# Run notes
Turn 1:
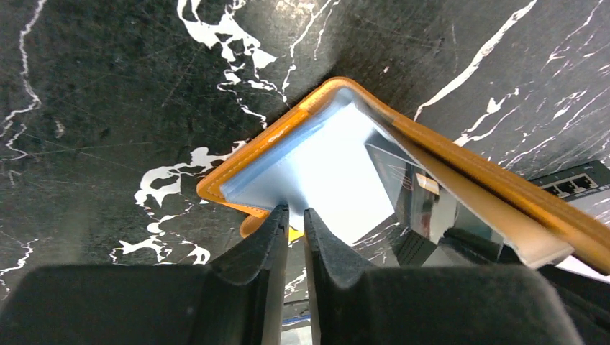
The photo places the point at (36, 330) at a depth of 1.2 inches.
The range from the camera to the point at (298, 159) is 4.7 inches.
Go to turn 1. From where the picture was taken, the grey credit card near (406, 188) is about 5.6 inches away.
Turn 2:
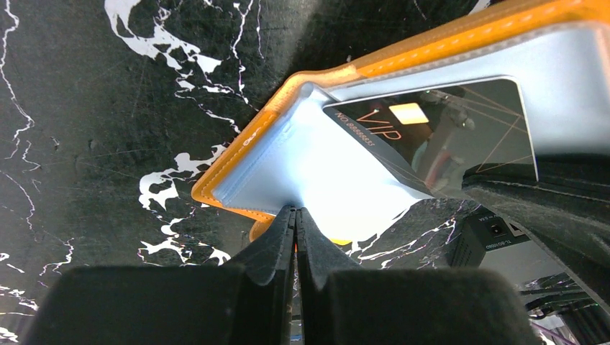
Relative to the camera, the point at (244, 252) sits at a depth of 3.5 inches.
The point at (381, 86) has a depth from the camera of 3.6 inches.
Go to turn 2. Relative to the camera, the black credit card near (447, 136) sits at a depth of 4.1 inches.
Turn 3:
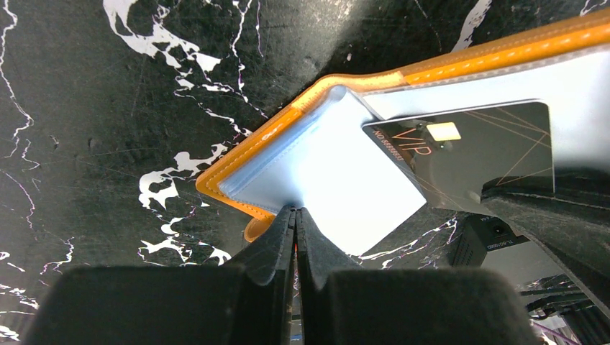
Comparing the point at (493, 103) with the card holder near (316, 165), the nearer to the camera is the point at (493, 103).
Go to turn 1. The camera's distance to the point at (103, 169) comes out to 4.2 inches.
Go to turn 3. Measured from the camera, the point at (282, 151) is 4.6 inches away.
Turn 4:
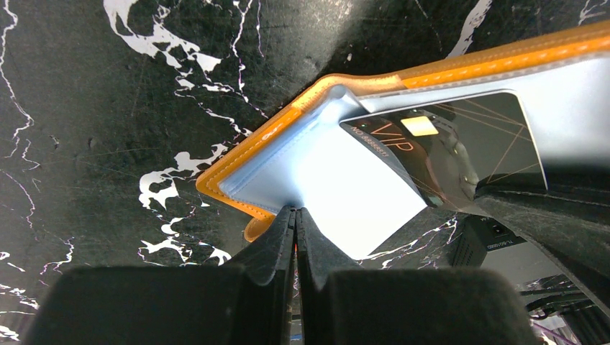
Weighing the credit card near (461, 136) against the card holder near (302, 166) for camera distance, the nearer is the credit card.
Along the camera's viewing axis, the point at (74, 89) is 3.6 inches out.
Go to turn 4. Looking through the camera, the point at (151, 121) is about 4.2 inches away.
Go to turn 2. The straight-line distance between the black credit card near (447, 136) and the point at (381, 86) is 1.2 inches.
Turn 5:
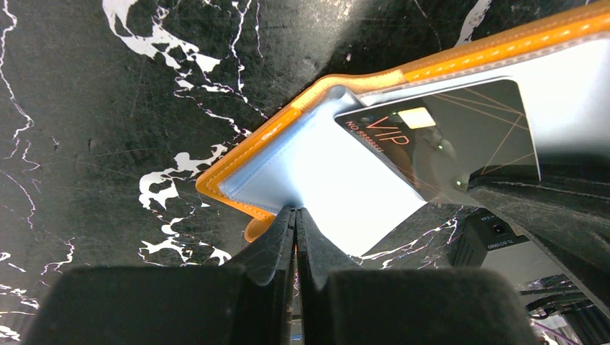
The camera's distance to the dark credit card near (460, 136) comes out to 4.0 inches.
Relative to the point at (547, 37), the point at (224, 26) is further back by 0.8 inches.
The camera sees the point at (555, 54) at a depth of 2.6 inches.
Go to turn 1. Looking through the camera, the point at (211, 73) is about 3.5 inches away.
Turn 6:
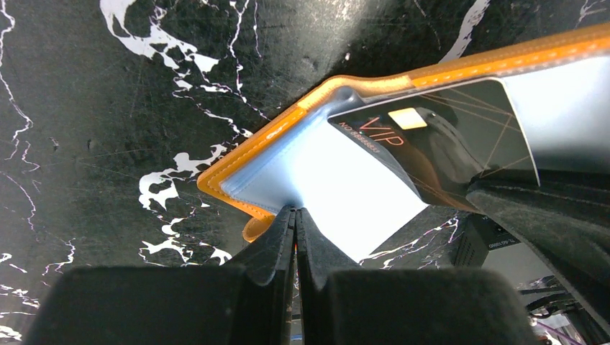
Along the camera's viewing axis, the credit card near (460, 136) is 4.0 inches out.
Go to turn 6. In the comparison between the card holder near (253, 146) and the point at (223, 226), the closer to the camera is the card holder near (253, 146).
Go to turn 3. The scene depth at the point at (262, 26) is 3.4 inches.
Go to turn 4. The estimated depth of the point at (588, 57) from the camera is 2.5 inches.
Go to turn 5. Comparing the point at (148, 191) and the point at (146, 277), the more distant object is the point at (148, 191).
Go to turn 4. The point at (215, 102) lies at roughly 4.1 inches from the camera.
